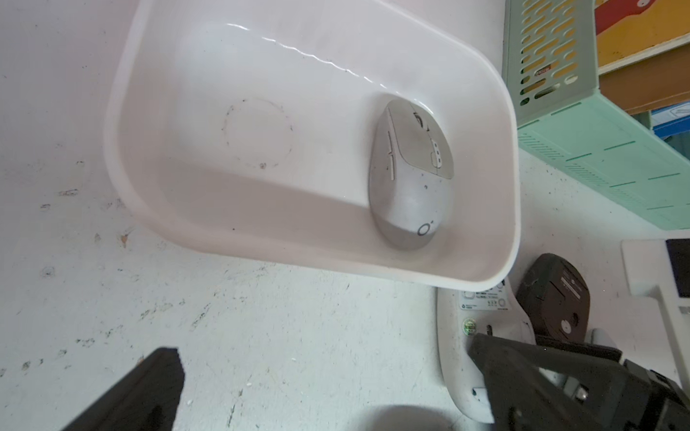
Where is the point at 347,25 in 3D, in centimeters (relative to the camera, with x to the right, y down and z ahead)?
(0.2, -12.8, 22.2)

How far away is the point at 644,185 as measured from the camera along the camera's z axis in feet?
1.186

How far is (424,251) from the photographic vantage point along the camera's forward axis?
254mm

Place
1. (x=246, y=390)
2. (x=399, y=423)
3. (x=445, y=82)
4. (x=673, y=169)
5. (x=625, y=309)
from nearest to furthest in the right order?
(x=246, y=390)
(x=399, y=423)
(x=445, y=82)
(x=673, y=169)
(x=625, y=309)

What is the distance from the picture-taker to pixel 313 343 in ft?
0.712

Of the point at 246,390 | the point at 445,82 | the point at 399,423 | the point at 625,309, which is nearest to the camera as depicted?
the point at 246,390

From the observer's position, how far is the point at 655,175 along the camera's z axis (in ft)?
1.115

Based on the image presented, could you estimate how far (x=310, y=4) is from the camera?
0.207 m

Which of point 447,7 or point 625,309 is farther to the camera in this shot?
point 625,309

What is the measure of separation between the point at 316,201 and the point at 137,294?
11.8 cm

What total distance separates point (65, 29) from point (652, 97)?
1.427 feet

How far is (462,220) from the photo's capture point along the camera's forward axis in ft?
0.855

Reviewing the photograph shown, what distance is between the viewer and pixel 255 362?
199mm

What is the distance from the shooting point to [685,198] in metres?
0.370

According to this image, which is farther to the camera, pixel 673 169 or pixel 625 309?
pixel 625 309

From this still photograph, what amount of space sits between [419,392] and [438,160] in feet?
0.520

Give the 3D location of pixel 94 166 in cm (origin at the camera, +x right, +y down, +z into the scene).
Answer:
(-13.7, -2.5, 17.1)

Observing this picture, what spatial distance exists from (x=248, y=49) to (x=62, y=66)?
108 millimetres

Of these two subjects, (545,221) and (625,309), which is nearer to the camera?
(545,221)

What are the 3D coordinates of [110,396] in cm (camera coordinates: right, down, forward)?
(-5.4, 3.9, 7.6)

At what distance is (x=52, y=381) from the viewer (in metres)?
0.155

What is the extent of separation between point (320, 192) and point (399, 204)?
0.183ft

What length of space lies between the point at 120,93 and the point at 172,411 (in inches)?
4.36
